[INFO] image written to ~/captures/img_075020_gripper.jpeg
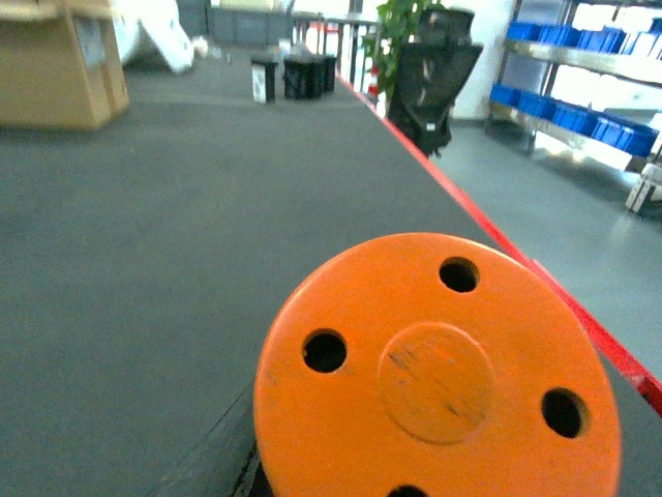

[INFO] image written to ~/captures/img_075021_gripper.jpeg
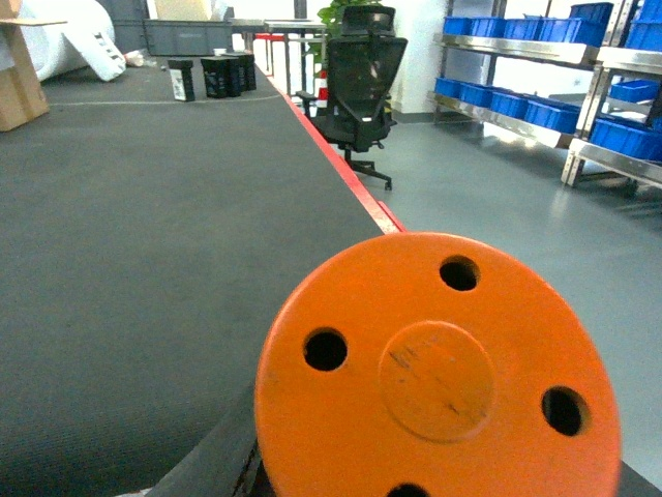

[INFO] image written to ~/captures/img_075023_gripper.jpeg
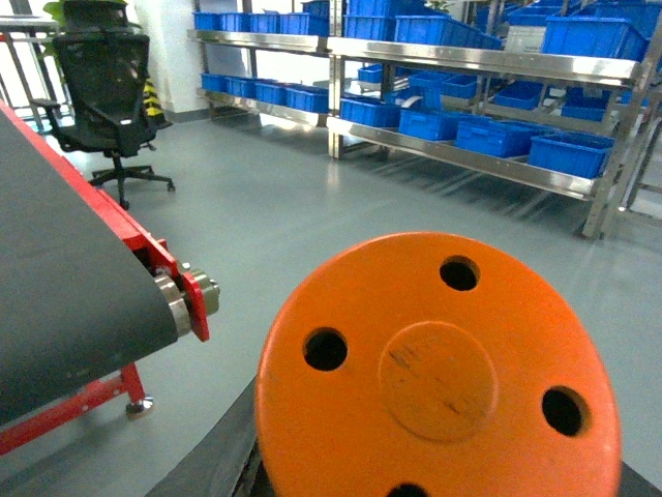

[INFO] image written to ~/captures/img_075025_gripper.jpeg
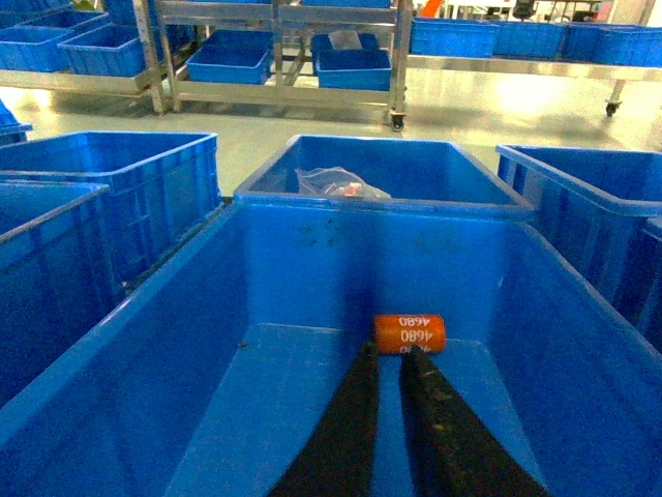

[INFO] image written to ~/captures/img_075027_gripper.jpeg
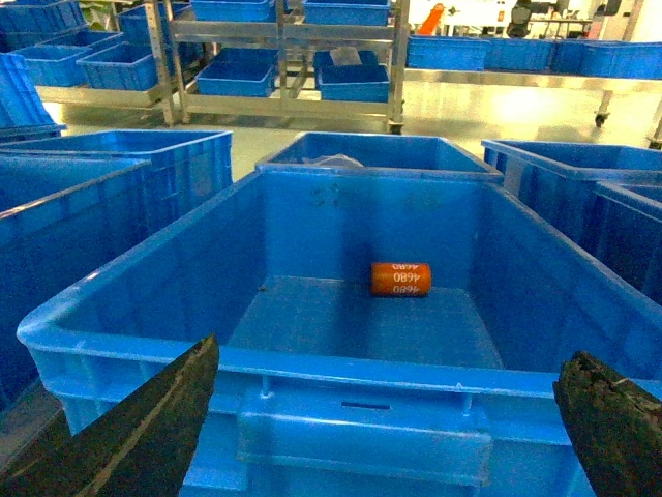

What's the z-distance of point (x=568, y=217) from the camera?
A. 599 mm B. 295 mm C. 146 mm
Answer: A
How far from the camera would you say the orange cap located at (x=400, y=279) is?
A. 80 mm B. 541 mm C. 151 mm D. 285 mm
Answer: B
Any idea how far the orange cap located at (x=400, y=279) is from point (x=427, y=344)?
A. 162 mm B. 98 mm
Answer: B
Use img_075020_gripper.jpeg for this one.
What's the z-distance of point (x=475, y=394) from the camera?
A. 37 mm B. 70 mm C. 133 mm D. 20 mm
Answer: B
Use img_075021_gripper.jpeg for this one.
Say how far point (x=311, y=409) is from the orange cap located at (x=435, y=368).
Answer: 22 mm
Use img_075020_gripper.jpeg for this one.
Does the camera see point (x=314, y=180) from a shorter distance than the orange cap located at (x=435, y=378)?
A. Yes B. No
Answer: B
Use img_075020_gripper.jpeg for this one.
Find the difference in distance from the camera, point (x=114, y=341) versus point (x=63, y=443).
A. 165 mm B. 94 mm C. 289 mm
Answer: B
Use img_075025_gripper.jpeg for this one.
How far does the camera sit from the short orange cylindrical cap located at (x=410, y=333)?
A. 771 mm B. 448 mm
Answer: B
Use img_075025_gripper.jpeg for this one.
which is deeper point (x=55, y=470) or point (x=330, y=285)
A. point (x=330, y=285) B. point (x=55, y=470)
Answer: A
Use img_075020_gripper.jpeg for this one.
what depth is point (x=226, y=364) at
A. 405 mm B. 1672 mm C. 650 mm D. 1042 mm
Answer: A
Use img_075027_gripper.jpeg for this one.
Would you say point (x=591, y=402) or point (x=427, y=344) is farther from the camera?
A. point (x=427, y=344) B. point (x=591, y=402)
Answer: A
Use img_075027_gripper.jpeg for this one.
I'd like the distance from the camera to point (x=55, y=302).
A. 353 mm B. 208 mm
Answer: B
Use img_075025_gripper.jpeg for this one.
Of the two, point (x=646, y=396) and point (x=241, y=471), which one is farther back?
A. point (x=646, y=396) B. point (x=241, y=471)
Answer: B
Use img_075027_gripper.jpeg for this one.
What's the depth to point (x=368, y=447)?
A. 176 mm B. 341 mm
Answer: A
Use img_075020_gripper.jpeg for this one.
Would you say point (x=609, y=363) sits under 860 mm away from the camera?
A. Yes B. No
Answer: A
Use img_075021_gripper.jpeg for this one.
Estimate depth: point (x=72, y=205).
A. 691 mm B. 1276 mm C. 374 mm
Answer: A
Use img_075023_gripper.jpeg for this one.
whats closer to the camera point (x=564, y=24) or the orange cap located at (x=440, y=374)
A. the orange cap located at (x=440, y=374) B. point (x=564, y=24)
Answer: A
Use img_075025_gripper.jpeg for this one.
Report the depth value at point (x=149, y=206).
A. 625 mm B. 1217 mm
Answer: A
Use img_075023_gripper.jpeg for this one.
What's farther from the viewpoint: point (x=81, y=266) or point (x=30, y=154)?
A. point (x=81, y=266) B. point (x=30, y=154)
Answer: B
